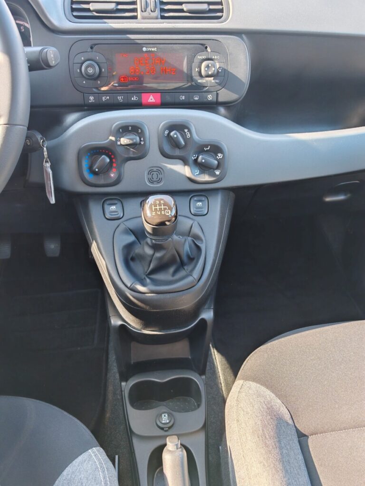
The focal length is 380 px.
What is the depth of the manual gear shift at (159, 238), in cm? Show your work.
Endpoints: (159, 195), (159, 293)
Physical size ≈ 13.9 cm
Apparent size = 293 − 195 = 98 px
Depth = focal length × physical size ÷ apparent size = 380 × 13.9 ÷ 98 = 53.9 cm
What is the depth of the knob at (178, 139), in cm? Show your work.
Endpoints: (177, 130), (177, 148)
Physical size ≈ 2.8 cm
Apparent size = 148 − 130 = 18 px
Depth = focal length × physical size ÷ apparent size = 380 × 2.8 ÷ 18 = 59.1 cm
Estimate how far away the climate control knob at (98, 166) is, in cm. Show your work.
Endpoints: (90, 165), (110, 164)
Physical size ≈ 3.1 cm
Apparent size = √((110 − 90)² + (165 − 164)²) = 20 px
Depth = focal length × physical size ÷ apparent size = 380 × 3.1 ÷ 20 = 58.9 cm
